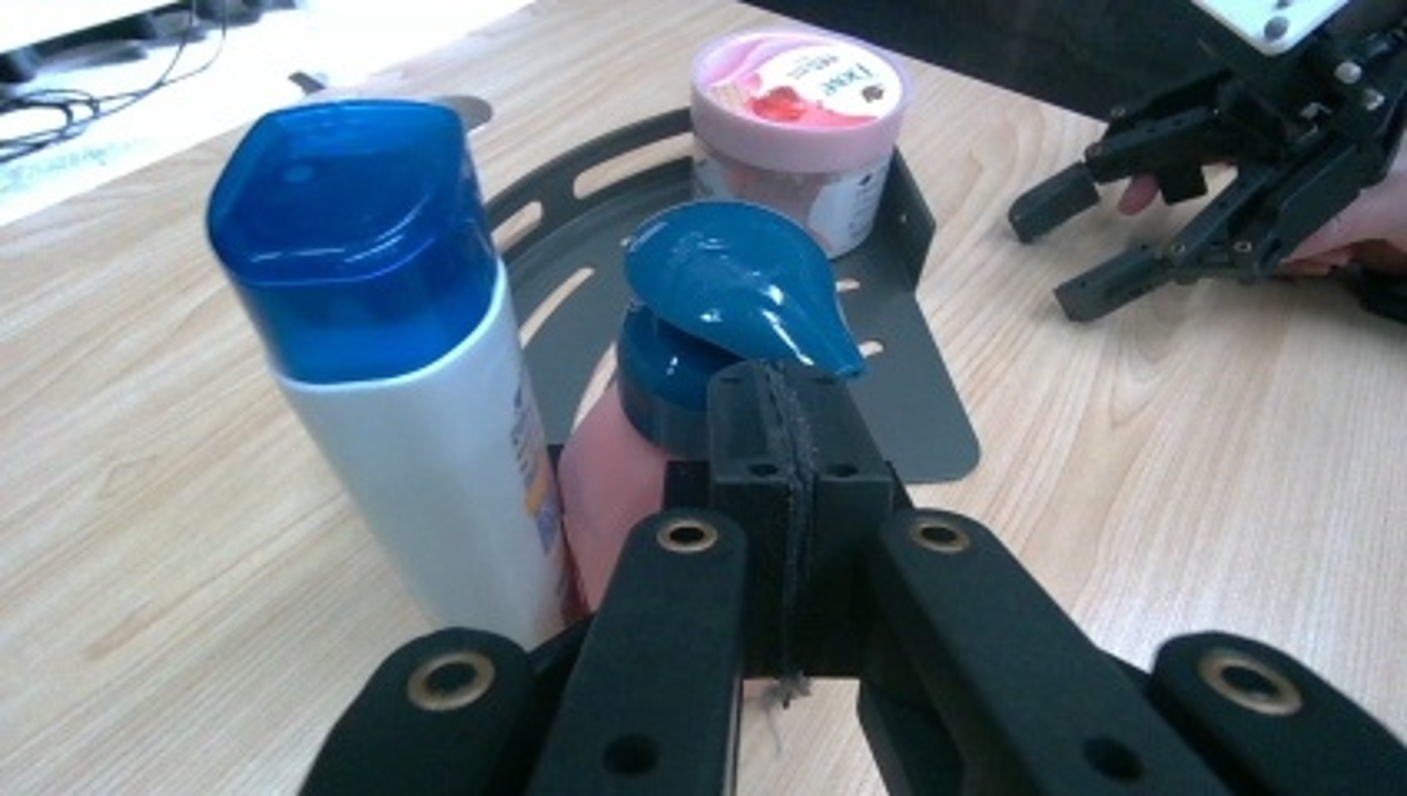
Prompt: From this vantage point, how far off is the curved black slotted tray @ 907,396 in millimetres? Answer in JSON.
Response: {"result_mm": 292}

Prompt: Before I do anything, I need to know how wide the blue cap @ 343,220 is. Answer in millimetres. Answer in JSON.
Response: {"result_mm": 33}

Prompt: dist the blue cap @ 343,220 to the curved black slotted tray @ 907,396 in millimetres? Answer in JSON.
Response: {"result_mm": 239}

